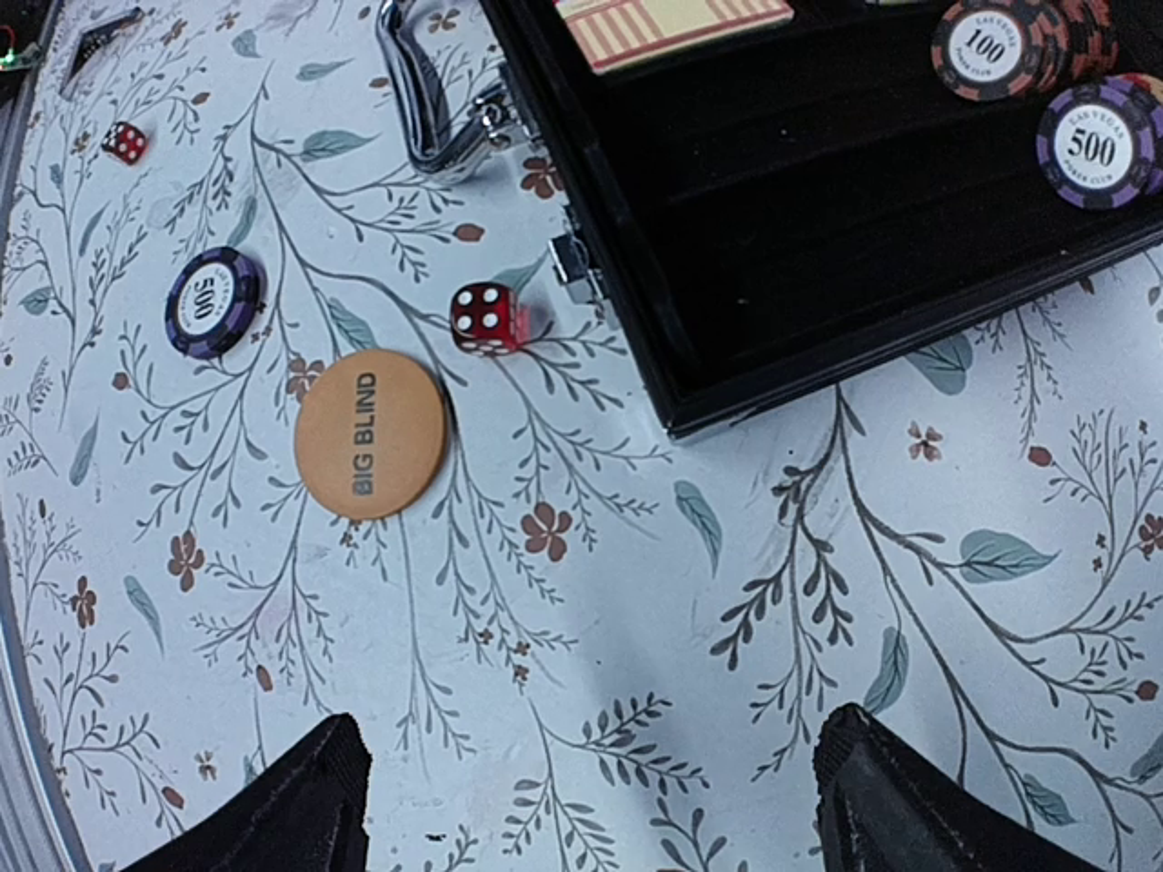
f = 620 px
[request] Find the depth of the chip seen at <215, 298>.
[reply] 18 centimeters.
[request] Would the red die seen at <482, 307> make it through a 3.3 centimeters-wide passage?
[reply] Yes.
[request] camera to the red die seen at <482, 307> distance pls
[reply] 16 centimeters.
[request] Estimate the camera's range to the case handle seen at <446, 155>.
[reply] 16 centimeters.
